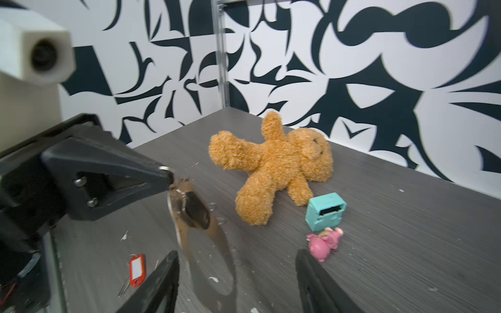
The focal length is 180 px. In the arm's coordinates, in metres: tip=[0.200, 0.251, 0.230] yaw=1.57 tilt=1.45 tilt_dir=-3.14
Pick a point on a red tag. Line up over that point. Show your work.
Red tag: pixel (136, 265)
Where the gripper would land: below the picture
Error right in the picture ≈ -0.191 m
Error up in the picture ≈ 0.109 m
Picture right, in the arm's axes = (cos(yaw), sin(yaw)) = (cos(1.57), sin(1.57)) = (0.001, 1.000)
Picture up, in the arm's axes = (-sin(yaw), cos(yaw)) = (-1.000, 0.001)
Move = error right · picture right + error up · picture up = -0.191 · (0.001, 1.000) + 0.109 · (-1.000, 0.001) = (-0.109, -0.191) m
Goal = tip + move = (0.200, 0.251) + (-0.109, -0.191) = (0.091, 0.060) m
Distance to move = √((-0.109)² + (-0.191)²) = 0.220 m
Lined up before the move (within 0.02 m)? 0.220 ≥ 0.02, so no
